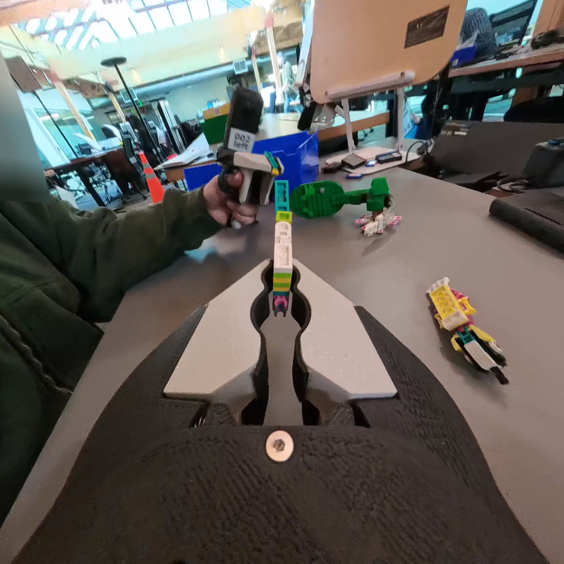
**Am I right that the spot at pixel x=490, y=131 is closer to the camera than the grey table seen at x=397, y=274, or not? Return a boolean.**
False

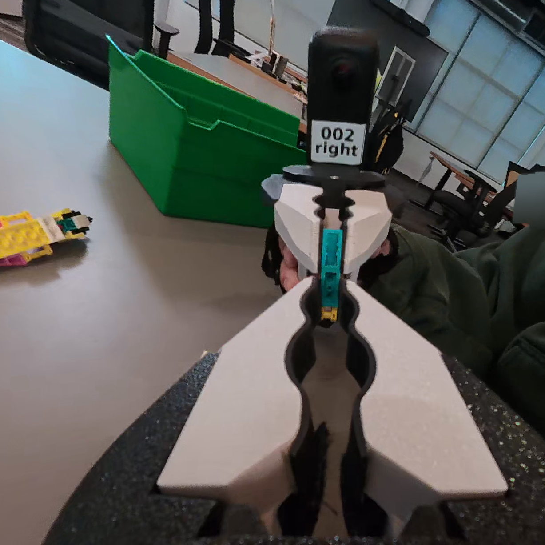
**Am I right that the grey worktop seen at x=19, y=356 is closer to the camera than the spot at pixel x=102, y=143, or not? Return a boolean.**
True

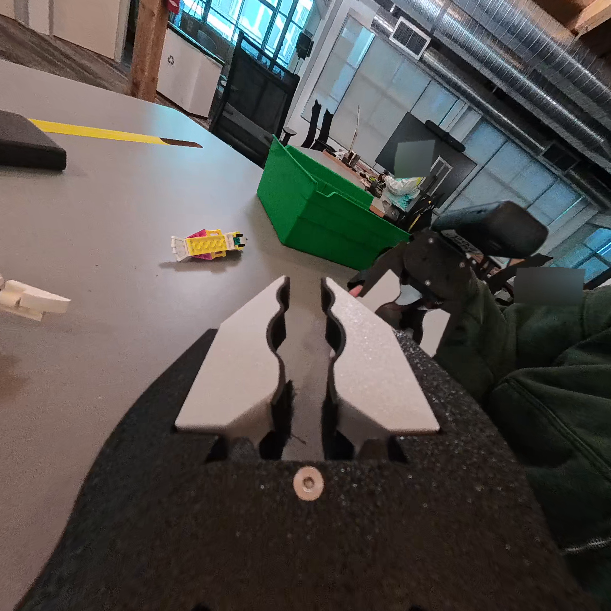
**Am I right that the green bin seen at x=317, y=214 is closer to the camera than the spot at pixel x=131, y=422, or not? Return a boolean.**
False

